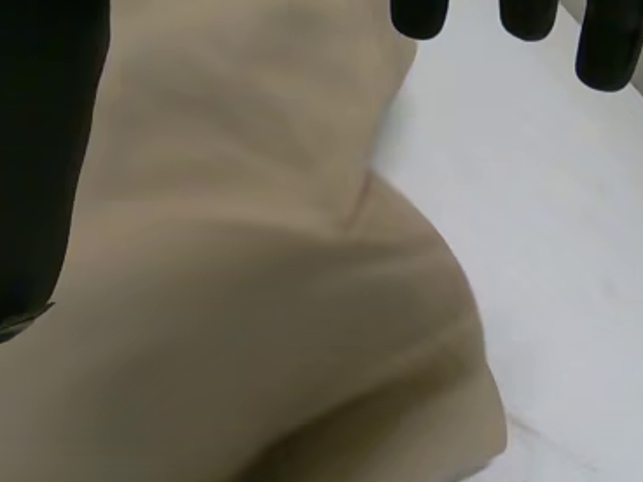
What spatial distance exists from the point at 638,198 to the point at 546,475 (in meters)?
0.321

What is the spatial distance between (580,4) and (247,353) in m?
0.668

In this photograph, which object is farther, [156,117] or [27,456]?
[156,117]

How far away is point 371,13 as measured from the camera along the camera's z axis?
19.17 inches

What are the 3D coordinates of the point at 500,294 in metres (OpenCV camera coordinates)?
(0.098, 0.029, 0.367)

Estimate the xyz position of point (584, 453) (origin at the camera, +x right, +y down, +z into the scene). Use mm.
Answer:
(128, 103, 318)

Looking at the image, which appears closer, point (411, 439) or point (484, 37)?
point (411, 439)

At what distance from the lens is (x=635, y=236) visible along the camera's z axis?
0.490 meters

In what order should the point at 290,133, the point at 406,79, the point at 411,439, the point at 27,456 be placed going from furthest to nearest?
the point at 406,79 → the point at 290,133 → the point at 411,439 → the point at 27,456

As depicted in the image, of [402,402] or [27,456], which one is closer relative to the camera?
[27,456]

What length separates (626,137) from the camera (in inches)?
24.24

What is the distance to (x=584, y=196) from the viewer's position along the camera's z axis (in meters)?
0.490

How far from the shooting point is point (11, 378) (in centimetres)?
22.5

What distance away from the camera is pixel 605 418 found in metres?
0.342

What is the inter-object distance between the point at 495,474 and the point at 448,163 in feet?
0.667

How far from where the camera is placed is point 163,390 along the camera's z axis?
0.803 feet

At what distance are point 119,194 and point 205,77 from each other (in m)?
0.101

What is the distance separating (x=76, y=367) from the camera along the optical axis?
0.237 meters

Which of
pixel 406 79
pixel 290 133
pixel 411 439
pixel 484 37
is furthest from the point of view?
pixel 484 37

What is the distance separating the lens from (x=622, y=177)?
551 millimetres

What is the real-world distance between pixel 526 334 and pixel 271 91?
19.0 cm

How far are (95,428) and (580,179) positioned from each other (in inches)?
15.83

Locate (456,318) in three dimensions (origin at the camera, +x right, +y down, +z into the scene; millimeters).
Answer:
(68, 39, 337)
